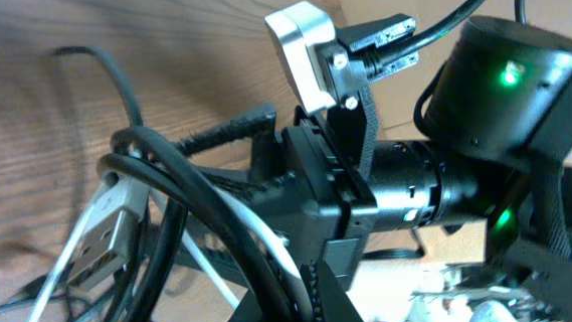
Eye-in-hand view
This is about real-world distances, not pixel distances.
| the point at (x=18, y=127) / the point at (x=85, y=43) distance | 11.2 cm |
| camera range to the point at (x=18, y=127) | 28.6 cm |
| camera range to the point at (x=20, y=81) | 29.5 cm |
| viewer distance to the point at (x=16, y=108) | 28.8 cm |
